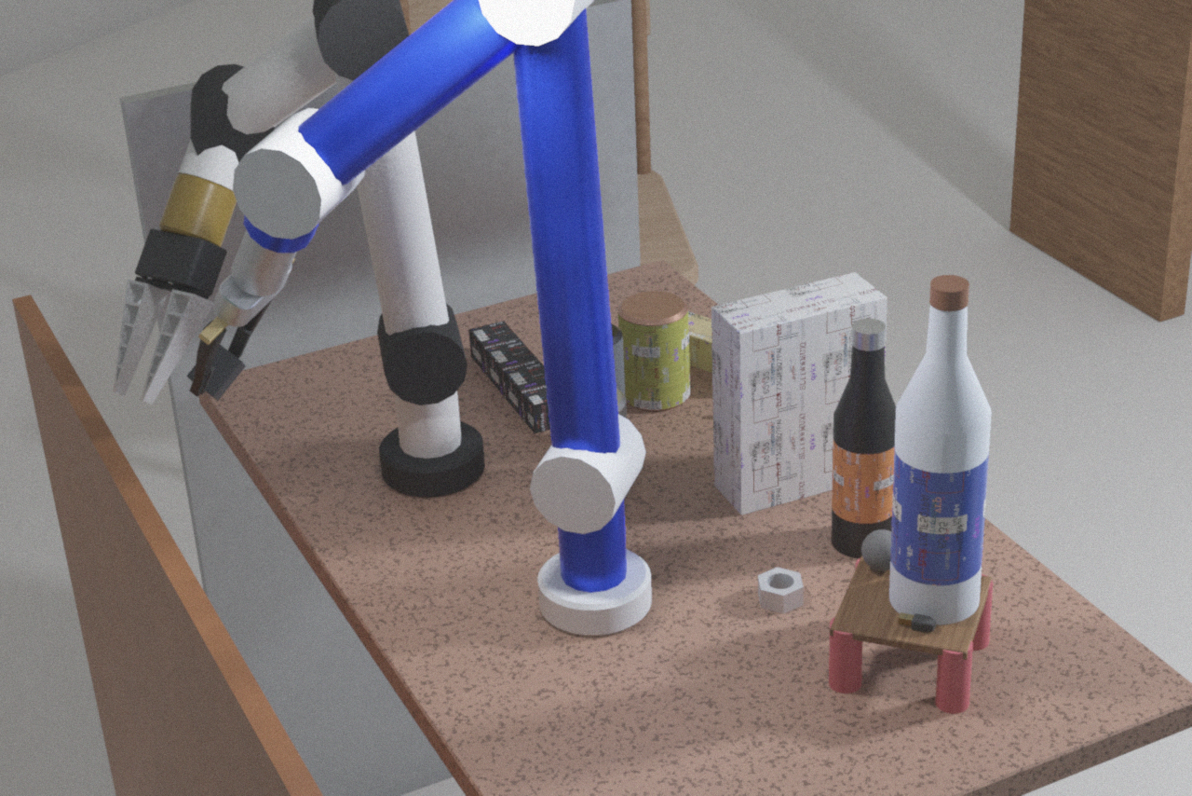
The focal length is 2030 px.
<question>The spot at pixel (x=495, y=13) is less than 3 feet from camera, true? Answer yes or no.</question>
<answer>no</answer>
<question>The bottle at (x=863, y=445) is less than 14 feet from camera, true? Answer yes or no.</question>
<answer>yes</answer>
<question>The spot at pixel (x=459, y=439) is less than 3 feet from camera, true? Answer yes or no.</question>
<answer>no</answer>
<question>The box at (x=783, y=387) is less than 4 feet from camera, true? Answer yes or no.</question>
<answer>no</answer>
